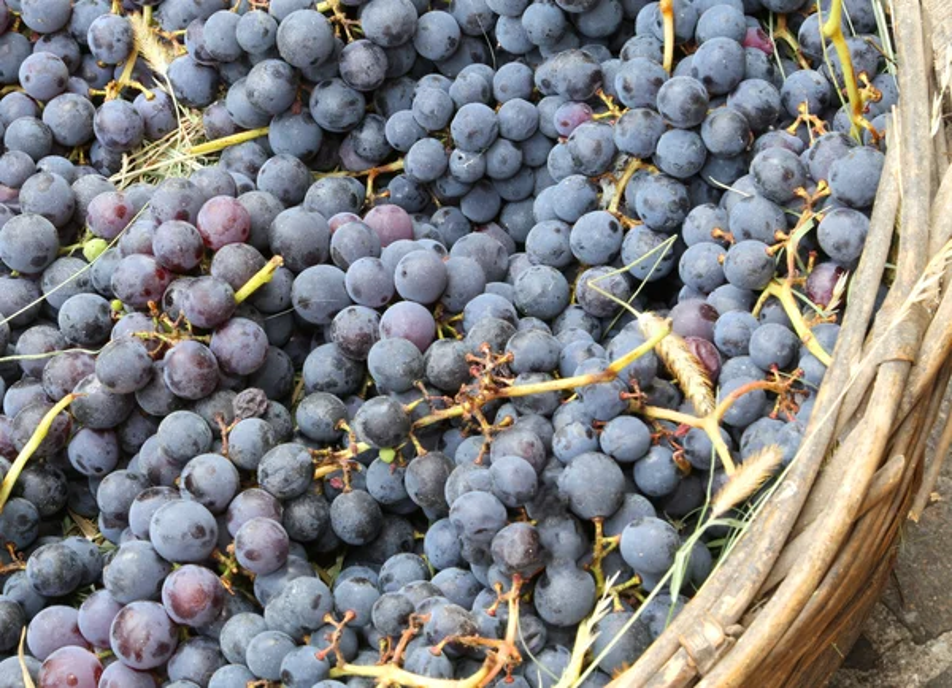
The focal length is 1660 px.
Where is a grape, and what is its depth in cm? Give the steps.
Location: (143, 636)
Edges: (127, 604), (157, 666)
Apparent size = √((157 − 127)² + (666 − 604)²) = 69 px
Actual size ≈ 1.6 cm
Distance = focal length × actual size ÷ apparent size = 1660 × 1.6 ÷ 69 = 38.5 cm
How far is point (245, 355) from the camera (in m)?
0.424
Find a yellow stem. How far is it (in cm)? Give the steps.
Location: (797, 319)
Edges: (773, 282), (827, 365)
Apparent size = √((827 − 773)² + (365 − 282)²) = 99 px
Actual size ≈ 2.4 cm
Distance = focal length × actual size ÷ apparent size = 1660 × 2.4 ÷ 99 = 40.2 cm
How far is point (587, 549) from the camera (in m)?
0.385
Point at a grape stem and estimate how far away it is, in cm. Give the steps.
Location: (716, 414)
Edges: (632, 409), (795, 381)
Apparent size = √((795 − 632)² + (409 − 381)²) = 165 px
Actual size ≈ 3.8 cm
Distance = focal length × actual size ÷ apparent size = 1660 × 3.8 ÷ 165 = 38.2 cm
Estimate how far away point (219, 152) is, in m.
0.508
